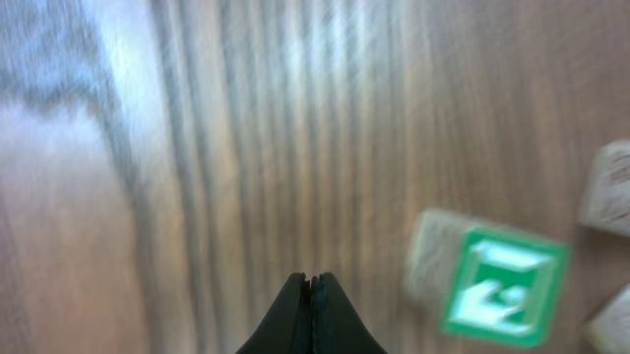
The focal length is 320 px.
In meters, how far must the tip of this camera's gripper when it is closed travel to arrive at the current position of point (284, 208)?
0.030

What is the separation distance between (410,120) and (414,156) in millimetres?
13

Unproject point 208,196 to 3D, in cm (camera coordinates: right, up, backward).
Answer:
(-3.7, -0.6, -11.0)

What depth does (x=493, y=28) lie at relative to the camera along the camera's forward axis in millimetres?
113

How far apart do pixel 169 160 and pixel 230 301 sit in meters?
0.054

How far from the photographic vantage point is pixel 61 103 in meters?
0.106

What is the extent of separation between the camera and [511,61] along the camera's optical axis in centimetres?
11.4

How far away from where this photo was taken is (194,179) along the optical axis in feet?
0.360

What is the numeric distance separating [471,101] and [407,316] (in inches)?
3.21

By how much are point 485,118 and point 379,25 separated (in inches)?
1.99

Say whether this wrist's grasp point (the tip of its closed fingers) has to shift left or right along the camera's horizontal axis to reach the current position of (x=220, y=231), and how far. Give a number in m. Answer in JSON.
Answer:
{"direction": "left", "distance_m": 0.032}

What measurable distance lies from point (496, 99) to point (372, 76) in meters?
0.046

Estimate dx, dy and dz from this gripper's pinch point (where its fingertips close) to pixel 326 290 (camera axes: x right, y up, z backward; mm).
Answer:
(4, 5, 15)

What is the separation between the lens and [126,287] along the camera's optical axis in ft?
0.363

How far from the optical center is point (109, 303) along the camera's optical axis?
0.363ft

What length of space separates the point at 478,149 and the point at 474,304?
0.054 meters

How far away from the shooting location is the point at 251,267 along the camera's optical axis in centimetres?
11.3

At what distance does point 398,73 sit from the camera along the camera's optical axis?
4.39 inches

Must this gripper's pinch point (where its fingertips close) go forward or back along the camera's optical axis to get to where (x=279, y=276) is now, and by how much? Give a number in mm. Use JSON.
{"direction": "forward", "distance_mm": 18}

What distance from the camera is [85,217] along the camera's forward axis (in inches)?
4.27

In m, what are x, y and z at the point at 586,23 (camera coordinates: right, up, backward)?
(0.098, 0.056, -0.114)

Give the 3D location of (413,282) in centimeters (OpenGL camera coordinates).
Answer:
(3.6, -3.9, -11.7)
